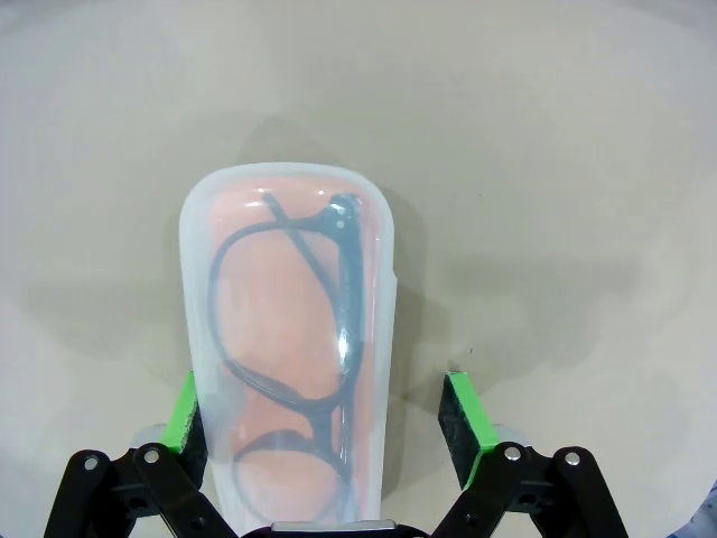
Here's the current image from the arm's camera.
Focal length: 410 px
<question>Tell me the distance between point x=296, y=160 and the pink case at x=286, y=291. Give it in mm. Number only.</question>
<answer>43</answer>
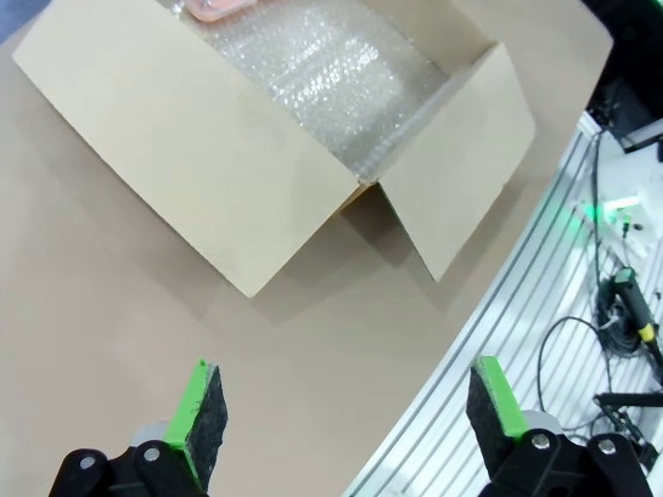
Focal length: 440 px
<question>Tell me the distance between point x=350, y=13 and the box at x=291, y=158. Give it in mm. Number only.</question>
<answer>265</answer>
